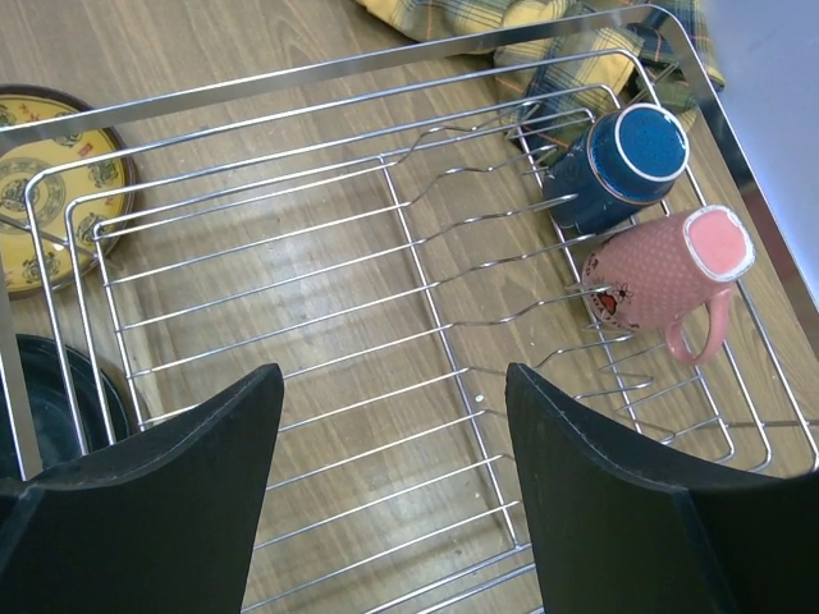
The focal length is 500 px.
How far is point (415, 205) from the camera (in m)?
0.380
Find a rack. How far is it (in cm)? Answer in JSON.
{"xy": [385, 259], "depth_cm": 36.8}
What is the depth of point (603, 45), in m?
0.373
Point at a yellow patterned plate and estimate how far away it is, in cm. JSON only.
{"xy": [23, 102], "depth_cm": 34.4}
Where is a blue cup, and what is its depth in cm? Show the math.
Location: (627, 160)
Opposite edges: (591, 126), (639, 211)
Size in the image = sqrt((639 - 591)**2 + (211 - 126)**2) = 98 px
Physical size ~ 6.1 cm
Distance = focal length * physical size / size in the image = 500 * 6.1 / 98 = 31.1 cm
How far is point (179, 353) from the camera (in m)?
0.333
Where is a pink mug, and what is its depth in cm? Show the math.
Location: (669, 265)
Opposite edges: (611, 237), (731, 298)
Size in the image = sqrt((731 - 611)**2 + (298 - 237)**2) = 135 px
Physical size ~ 7.9 cm
Distance = focal length * physical size / size in the image = 500 * 7.9 / 135 = 29.3 cm
